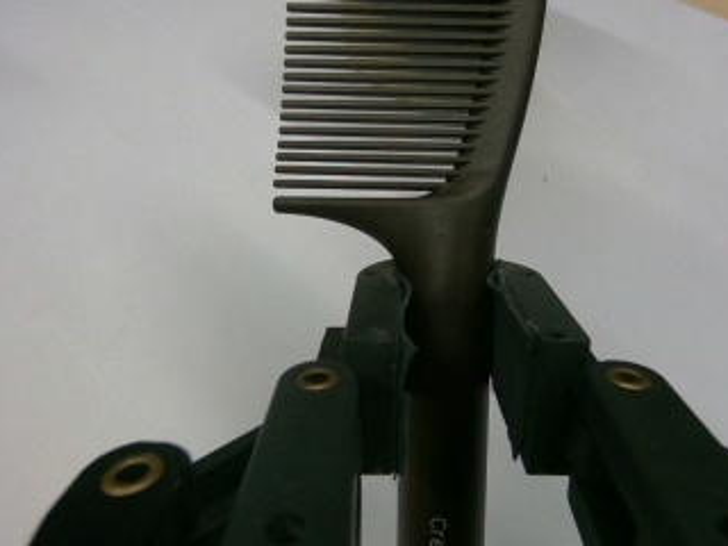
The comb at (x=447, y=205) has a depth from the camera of 0.08m.
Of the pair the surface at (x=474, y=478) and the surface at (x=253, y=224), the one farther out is the surface at (x=253, y=224).
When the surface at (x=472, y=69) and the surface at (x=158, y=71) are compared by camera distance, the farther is the surface at (x=158, y=71).
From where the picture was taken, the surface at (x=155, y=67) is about 0.29m away.
